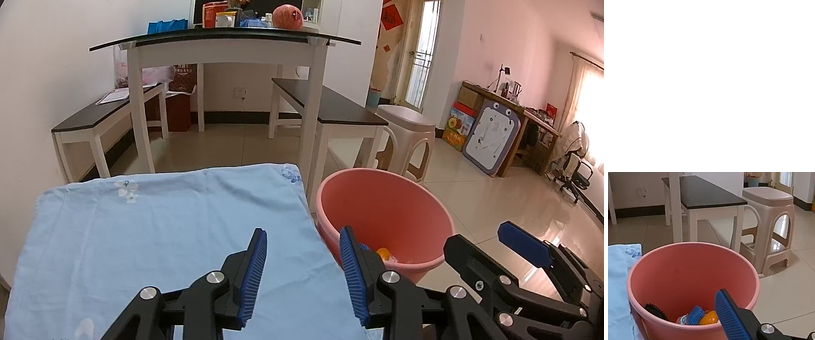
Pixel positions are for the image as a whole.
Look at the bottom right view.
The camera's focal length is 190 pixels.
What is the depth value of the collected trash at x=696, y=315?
41.1 cm

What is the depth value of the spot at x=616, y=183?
162.0 cm

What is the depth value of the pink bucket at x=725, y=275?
39.4 cm

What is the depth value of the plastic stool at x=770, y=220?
97.2 cm

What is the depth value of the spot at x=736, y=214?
92.6 cm

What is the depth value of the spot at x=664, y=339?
25.4 cm

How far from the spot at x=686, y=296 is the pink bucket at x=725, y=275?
10.8 cm

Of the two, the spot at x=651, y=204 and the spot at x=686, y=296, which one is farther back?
the spot at x=651, y=204

